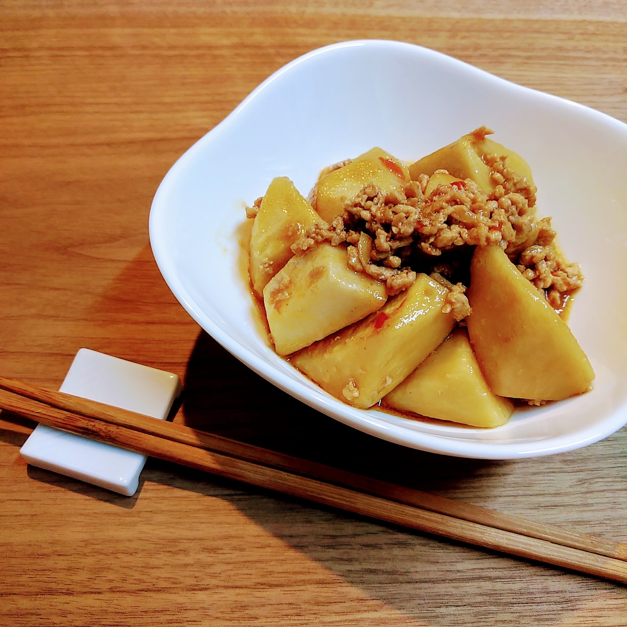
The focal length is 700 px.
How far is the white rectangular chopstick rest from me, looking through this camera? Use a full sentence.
The range from the camera to the white rectangular chopstick rest is 233 mm.

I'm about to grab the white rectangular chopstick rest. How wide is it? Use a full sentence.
For the white rectangular chopstick rest, the width is 36 mm.

